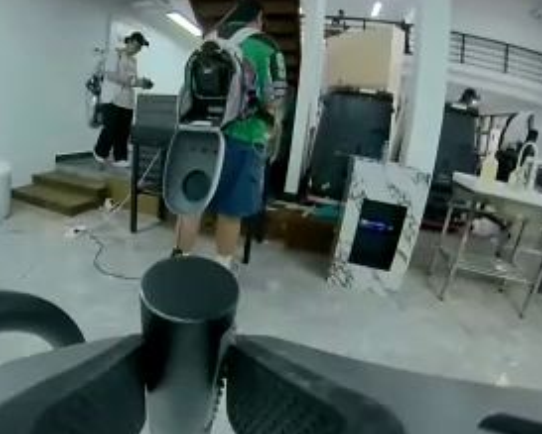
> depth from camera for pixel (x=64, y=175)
2.66 metres.
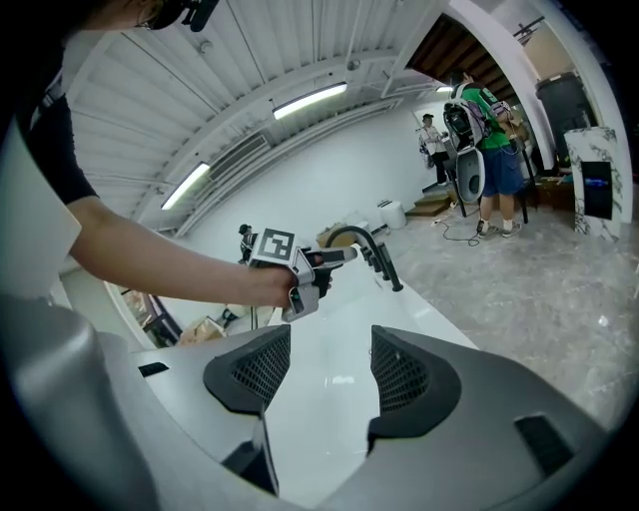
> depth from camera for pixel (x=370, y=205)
3.18 metres.
